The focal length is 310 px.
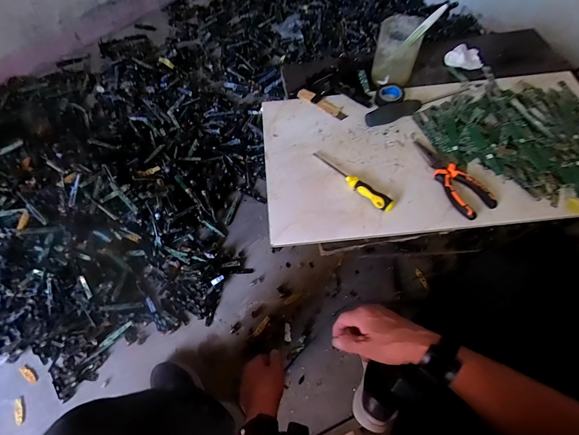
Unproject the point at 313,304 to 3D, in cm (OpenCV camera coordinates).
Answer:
(6.6, 24.0, 84.9)

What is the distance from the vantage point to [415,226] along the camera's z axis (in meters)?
0.470

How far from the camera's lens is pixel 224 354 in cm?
79.3

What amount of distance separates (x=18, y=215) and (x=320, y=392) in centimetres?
89.4

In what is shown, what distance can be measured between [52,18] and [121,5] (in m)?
0.256

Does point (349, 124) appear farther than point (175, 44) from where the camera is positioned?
No

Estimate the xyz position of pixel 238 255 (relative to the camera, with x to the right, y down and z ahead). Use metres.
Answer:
(-0.152, 0.113, 0.913)

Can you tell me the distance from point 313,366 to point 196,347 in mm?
306

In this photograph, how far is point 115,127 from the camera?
1.084m

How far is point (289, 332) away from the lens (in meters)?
0.818

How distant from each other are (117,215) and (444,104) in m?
0.847

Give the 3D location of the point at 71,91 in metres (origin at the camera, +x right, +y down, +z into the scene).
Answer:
(-0.834, -0.480, 1.171)

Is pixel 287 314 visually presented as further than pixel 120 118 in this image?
No

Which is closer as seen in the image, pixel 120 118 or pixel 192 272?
pixel 192 272

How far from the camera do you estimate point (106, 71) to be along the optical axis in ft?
3.924

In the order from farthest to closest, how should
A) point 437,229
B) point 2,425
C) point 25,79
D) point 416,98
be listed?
point 25,79, point 2,425, point 416,98, point 437,229

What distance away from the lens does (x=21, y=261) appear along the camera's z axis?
800 mm

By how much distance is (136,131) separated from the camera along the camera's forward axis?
3.411 feet

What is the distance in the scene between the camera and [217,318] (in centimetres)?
84.0

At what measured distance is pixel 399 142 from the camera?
53.9 cm

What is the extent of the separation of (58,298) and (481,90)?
3.565 ft

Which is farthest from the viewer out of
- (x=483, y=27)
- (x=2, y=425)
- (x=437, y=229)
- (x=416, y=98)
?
(x=483, y=27)

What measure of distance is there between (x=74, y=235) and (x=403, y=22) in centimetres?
91.5
